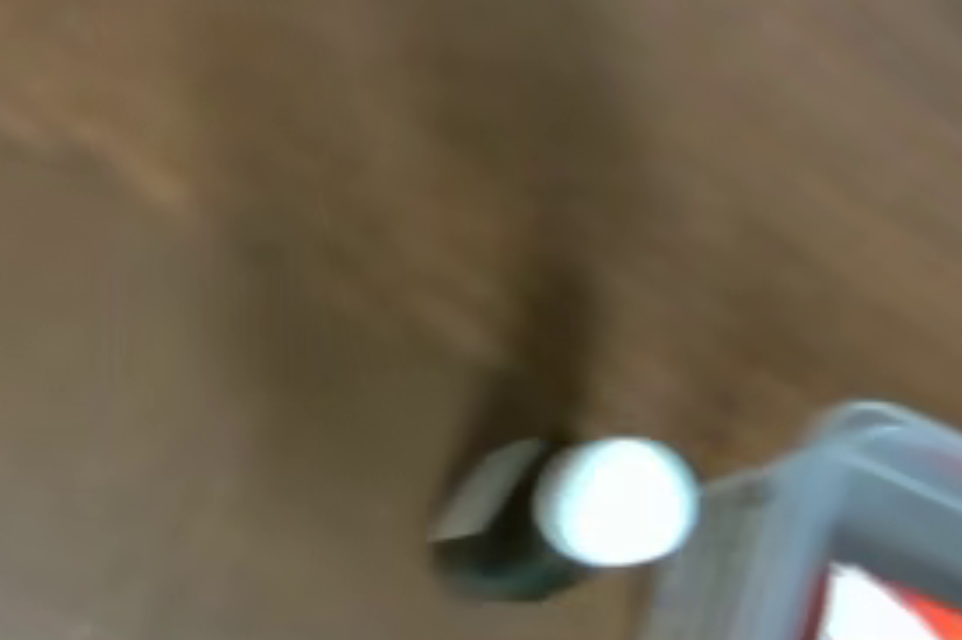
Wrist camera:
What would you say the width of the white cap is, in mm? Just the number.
38
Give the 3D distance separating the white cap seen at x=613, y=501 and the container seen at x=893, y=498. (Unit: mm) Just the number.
122
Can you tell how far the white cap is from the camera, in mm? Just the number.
268
